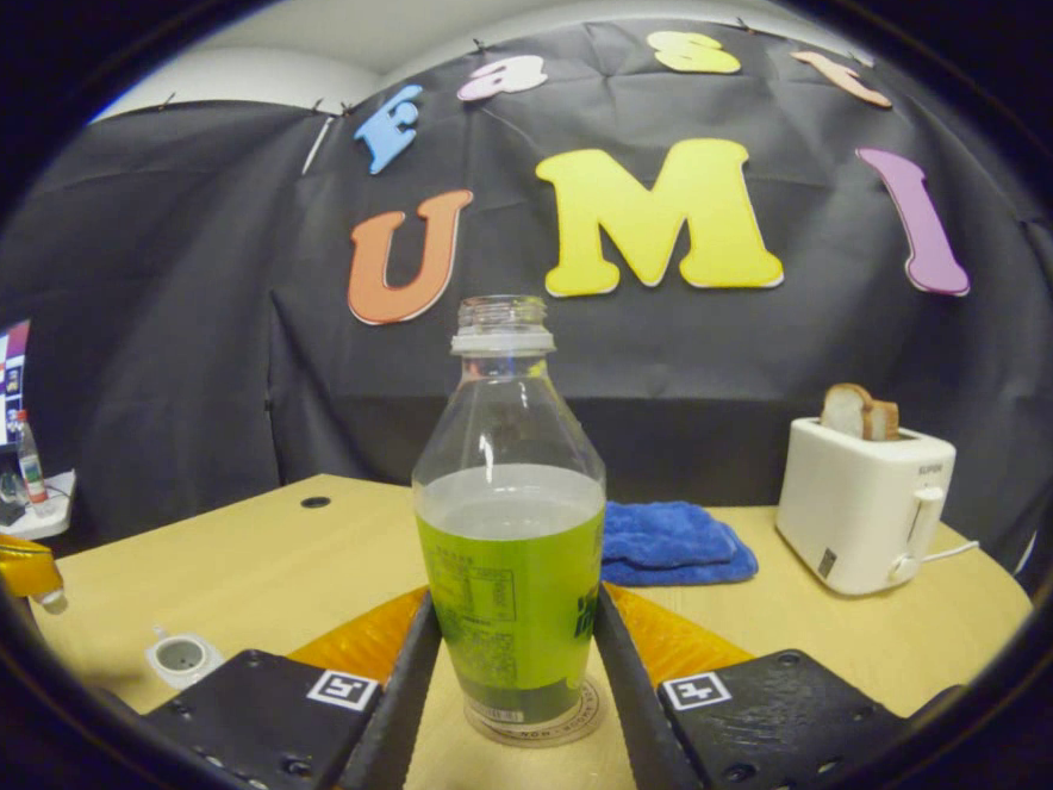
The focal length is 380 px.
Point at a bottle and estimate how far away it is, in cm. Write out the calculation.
Location: (506, 468)
Endpoints: (416, 512), (603, 512)
Size in pixels = 603 - 416 = 187 px
Actual size ≈ 5.3 cm
Depth = focal length · actual size / size in pixels = 380 · 5.3 / 187 = 10.8 cm
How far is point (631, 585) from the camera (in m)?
0.330
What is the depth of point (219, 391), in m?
0.761
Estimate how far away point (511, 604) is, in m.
0.096
